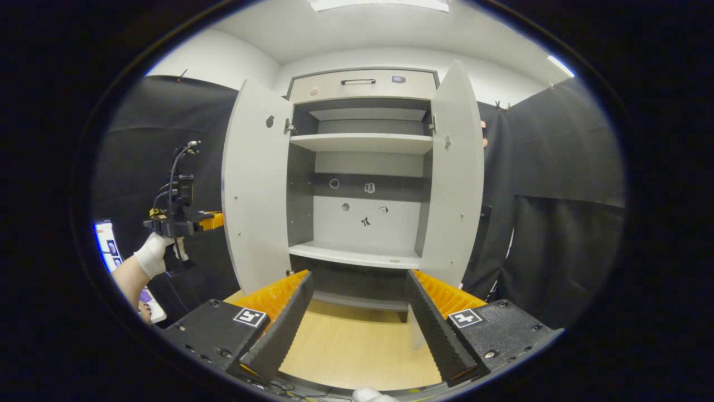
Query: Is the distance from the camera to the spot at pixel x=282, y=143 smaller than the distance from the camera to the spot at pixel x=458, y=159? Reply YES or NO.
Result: NO
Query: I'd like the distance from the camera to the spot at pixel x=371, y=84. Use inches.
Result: 18.5 inches
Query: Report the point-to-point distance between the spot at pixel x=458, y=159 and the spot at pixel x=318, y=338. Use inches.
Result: 32.3 inches
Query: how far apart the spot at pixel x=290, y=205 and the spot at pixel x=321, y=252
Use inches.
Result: 9.3 inches
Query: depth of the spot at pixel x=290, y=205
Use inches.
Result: 25.3 inches
